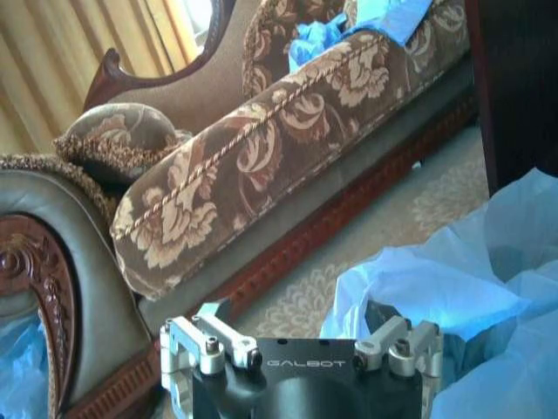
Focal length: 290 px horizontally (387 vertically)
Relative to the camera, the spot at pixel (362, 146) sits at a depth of 942 millimeters.
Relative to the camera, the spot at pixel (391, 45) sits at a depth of 871 millimeters.
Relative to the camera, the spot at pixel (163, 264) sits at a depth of 667 millimeters.
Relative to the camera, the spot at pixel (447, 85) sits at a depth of 1060 millimeters.
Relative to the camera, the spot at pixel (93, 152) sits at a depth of 723 millimeters.
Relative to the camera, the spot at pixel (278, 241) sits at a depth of 875 millimeters.
